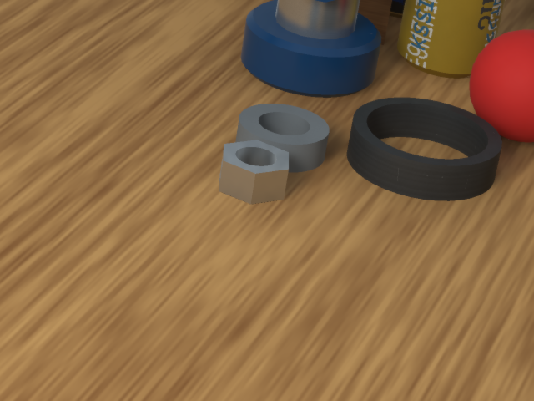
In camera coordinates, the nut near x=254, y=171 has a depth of 1070 millimetres.
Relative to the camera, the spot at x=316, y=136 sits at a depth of 1126 millimetres.
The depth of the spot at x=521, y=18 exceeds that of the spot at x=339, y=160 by 257 millimetres.
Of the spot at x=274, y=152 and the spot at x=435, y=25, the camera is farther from the spot at x=435, y=25.
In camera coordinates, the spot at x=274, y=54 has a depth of 1213 millimetres.
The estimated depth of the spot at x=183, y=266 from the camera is 1004 millimetres.
